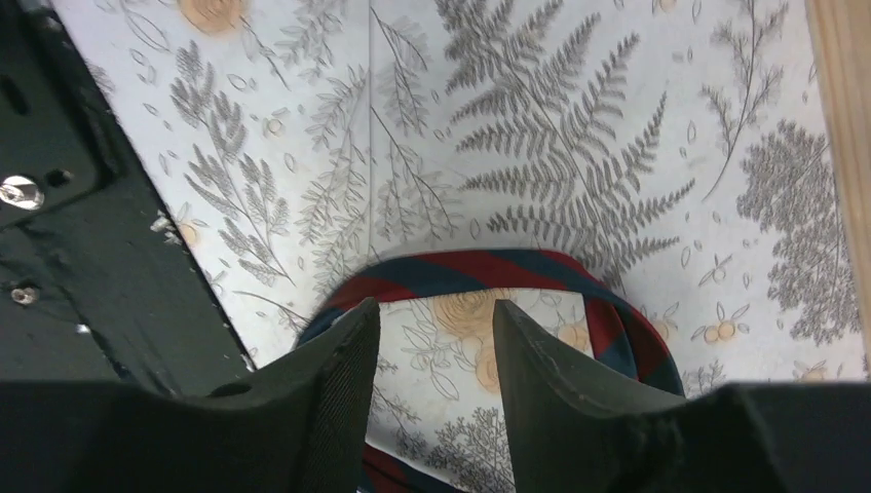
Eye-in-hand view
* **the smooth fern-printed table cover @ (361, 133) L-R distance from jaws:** 3.4 cm to the left.
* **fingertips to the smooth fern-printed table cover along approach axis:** 8.6 cm.
